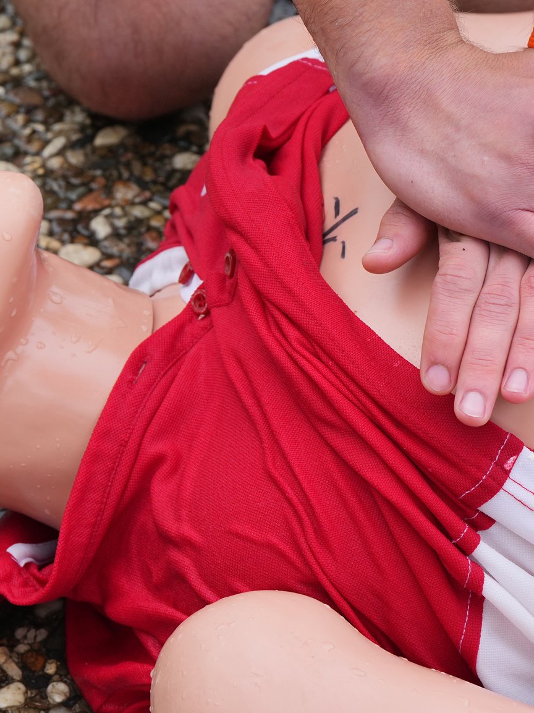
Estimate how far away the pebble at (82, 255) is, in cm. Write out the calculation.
Endpoints: (59, 248), (100, 259)
True span ≈ 9.1 cm
Span in pixels = √((100 - 59)² + (259 - 248)²) = 42 px
Focal length ≈ 1080 px
Depth = focal length · true span / span in pixels = 1080 · 9.1 / 42 = 234.0 cm
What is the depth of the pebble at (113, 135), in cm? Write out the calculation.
Endpoints: (93, 141), (129, 131)
True span ≈ 9.0 cm
Span in pixels = √((129 - 93)² + (141 - 131)²) = 37 px
Depth = focal length · true span / span in pixels = 1080 · 9.0 / 37 = 262.7 cm
